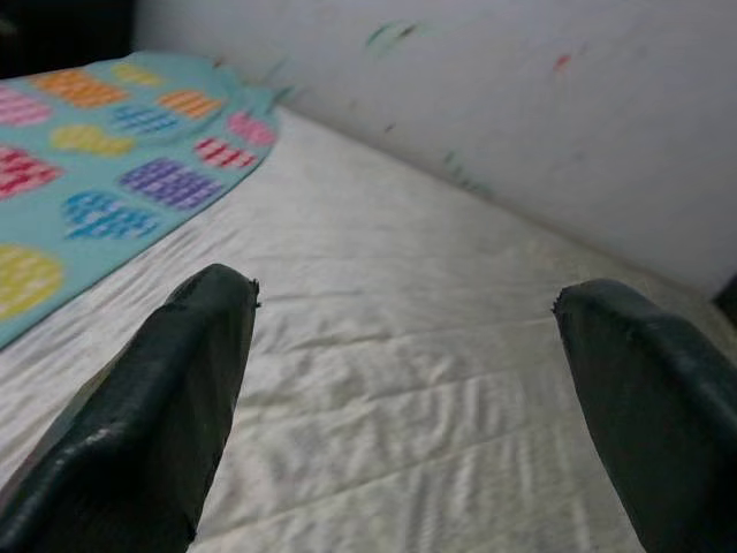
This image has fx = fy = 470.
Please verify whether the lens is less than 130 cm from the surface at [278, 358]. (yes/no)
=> yes
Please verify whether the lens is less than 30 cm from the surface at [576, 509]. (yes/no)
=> no
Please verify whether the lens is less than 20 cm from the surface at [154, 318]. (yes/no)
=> yes
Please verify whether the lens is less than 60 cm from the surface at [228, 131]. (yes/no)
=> no
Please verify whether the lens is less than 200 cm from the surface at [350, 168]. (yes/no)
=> yes
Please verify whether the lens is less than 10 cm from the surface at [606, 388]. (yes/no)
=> yes
